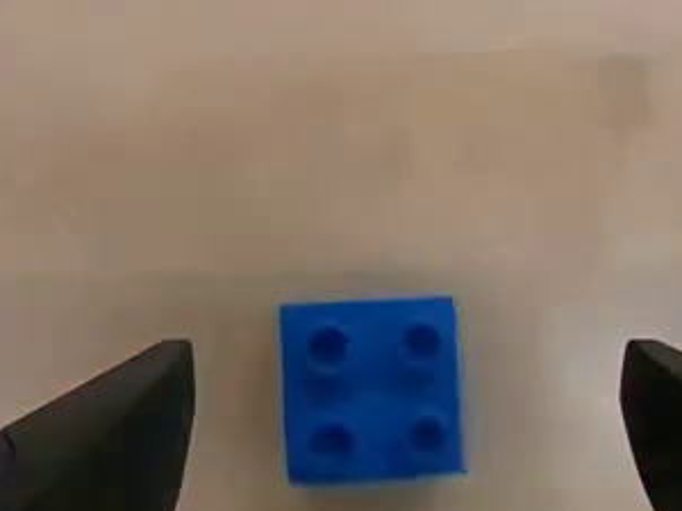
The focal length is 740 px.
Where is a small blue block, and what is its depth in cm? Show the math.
Position in the image: (371, 391)
Edge pixels: (366, 298), (375, 482)
Size in the image = sqrt((375 - 366)^2 + (482 - 298)^2) = 184 px
True size ≈ 3.1 cm
Distance from the camera = focal length * true size / size in the image = 740 * 3.1 / 184 = 12.5 cm
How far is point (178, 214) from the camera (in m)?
0.15
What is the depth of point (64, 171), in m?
0.15
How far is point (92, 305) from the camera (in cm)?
14.7
